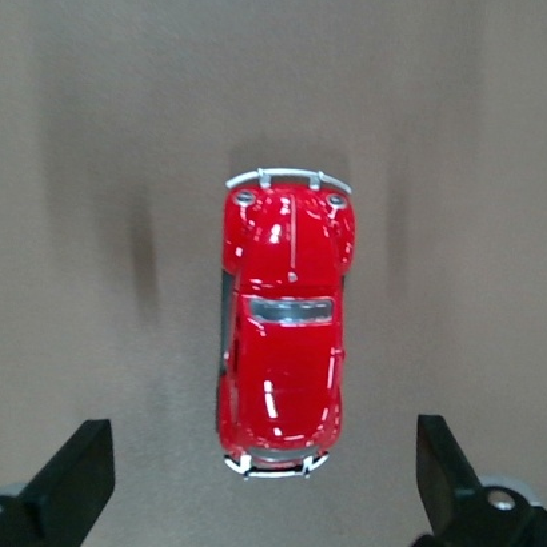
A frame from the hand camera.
> Distance of the red beetle toy near (283, 340) from the lens, in millimetres?
155
> Tell me the sideways offset of the red beetle toy near (283, 340) relative to the end effector. Answer in millimetres. Positive means right.
5
